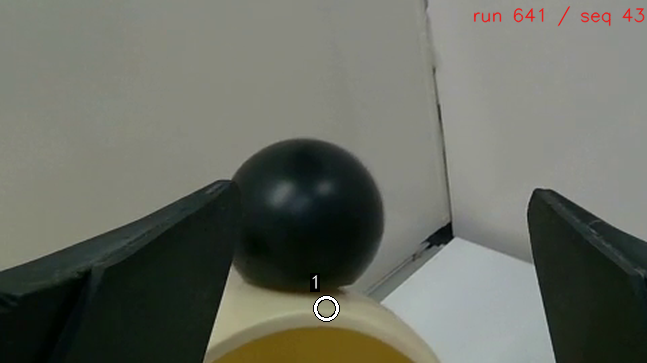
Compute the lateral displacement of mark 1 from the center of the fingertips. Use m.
0.026 meters left
